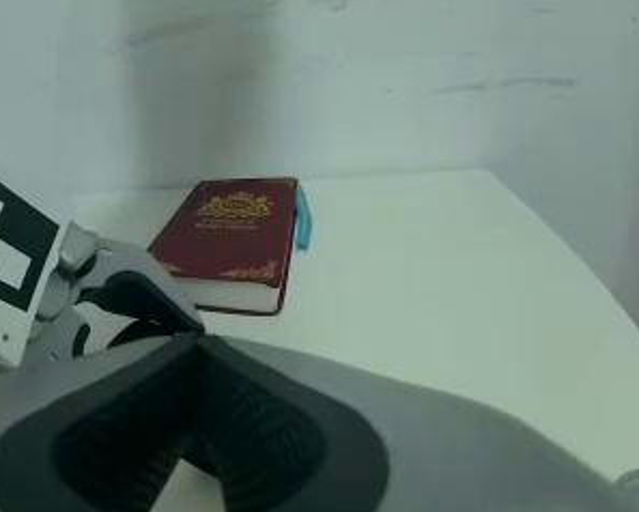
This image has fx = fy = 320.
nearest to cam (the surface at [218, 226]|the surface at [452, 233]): The surface at [218, 226].
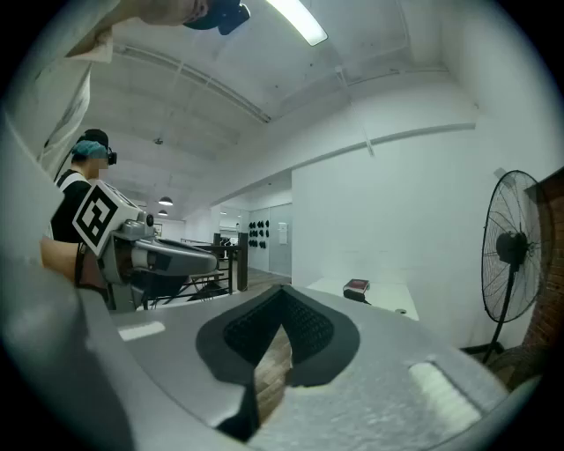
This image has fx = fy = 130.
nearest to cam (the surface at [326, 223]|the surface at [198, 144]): The surface at [326, 223].
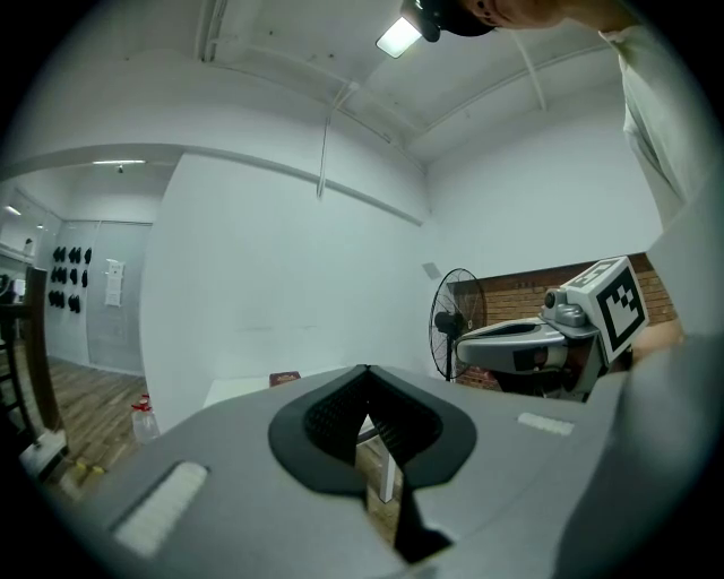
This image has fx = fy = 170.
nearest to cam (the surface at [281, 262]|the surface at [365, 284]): The surface at [281, 262].
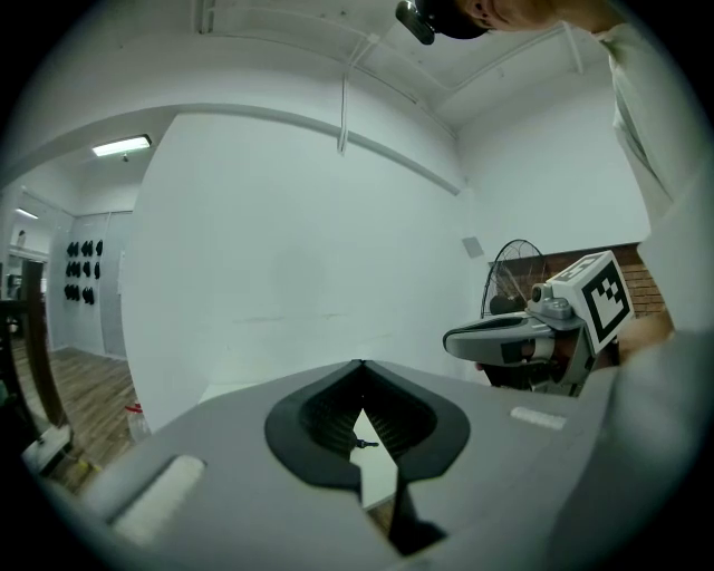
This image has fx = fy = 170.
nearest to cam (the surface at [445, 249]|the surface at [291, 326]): The surface at [291, 326].
